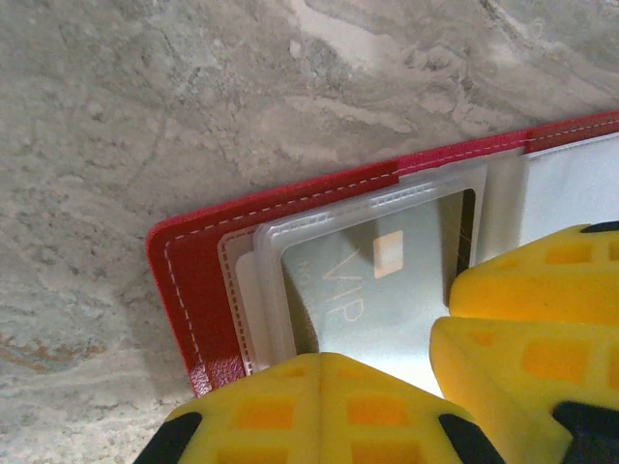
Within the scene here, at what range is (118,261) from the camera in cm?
7.4

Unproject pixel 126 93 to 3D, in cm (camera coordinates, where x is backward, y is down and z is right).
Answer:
(-6.4, -2.4, -3.2)

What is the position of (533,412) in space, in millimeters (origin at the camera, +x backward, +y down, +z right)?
(-58, 28, 34)

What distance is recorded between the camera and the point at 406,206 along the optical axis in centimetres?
8.9

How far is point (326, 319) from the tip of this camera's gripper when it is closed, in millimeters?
14

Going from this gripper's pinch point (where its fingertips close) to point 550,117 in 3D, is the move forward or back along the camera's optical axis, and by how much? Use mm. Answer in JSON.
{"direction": "forward", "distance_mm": 18}

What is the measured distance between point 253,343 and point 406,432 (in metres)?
0.040

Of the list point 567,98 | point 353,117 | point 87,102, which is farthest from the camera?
point 567,98

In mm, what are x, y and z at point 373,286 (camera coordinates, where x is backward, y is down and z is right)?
(-94, 13, 15)

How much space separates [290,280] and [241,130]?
3.3cm

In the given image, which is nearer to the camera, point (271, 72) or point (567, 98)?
point (271, 72)

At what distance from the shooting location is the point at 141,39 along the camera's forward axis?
6.2cm

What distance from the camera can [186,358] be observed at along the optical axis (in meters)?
0.082

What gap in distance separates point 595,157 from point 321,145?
0.095 metres

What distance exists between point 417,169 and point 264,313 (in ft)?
0.161

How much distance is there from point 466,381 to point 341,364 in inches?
1.01

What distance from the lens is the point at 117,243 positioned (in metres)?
0.073

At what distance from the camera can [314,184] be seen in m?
0.080

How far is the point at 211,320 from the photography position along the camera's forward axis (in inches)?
3.16

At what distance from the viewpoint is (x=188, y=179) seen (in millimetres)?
74

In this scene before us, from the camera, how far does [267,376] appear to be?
77 millimetres

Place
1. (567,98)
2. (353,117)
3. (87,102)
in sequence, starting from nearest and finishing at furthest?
(87,102) < (353,117) < (567,98)

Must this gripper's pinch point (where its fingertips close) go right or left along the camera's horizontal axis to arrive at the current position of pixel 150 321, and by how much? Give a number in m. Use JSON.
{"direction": "left", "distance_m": 0.037}

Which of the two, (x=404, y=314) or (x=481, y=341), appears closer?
(x=481, y=341)

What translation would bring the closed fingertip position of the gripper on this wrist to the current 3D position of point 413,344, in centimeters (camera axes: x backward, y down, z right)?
(-1.5, -0.3, 2.7)

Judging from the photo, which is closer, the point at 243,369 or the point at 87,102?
the point at 87,102

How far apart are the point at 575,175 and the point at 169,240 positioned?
12.0 centimetres
